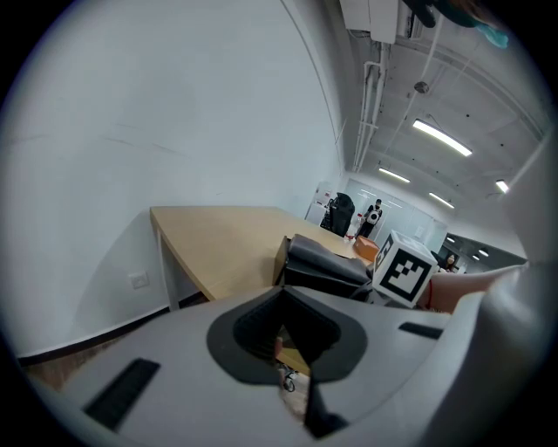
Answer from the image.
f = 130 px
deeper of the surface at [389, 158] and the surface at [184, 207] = the surface at [389, 158]
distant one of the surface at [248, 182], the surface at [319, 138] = the surface at [319, 138]
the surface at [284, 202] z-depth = 54 inches
